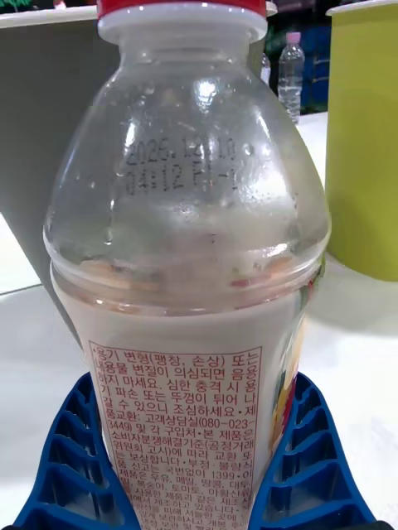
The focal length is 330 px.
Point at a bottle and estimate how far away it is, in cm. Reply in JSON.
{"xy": [292, 60], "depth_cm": 77.5}
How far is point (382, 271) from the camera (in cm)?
31.9
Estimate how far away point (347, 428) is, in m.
0.209
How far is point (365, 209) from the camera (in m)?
0.303
